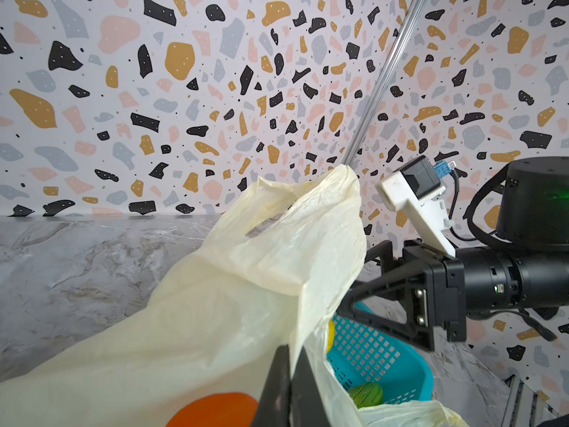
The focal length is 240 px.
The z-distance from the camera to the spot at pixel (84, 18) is 16 inches.
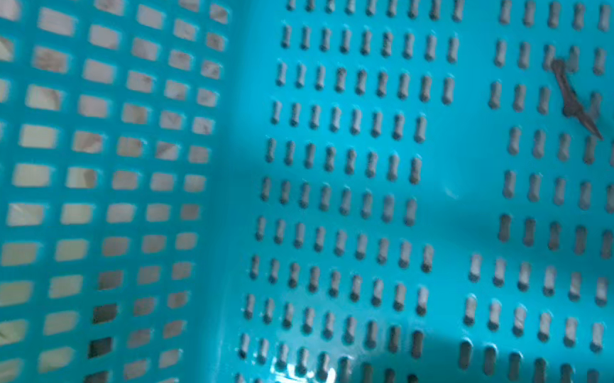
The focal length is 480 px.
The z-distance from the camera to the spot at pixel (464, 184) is 7 inches.
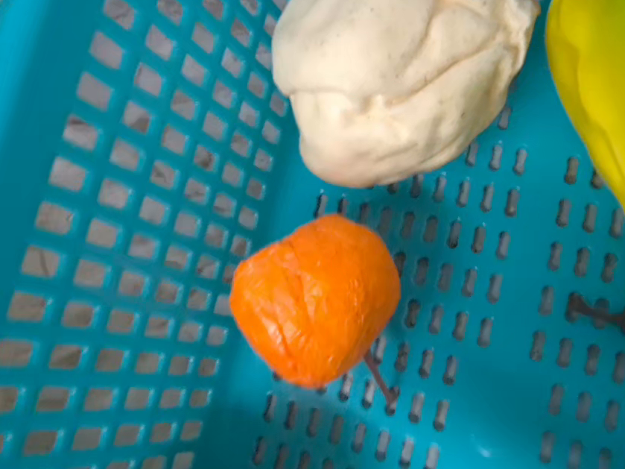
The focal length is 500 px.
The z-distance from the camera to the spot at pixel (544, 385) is 6 inches.
